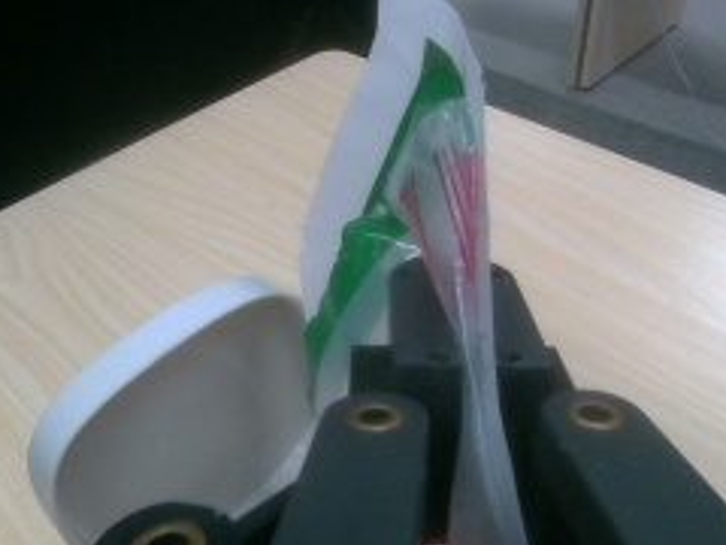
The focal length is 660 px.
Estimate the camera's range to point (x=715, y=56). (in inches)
77.6 in
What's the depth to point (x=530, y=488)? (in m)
0.076 m
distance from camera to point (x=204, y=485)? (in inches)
6.8 in
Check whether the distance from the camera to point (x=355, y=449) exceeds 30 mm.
Yep
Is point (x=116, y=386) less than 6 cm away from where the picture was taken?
Nope
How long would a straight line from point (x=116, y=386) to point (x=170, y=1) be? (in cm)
64.7 cm
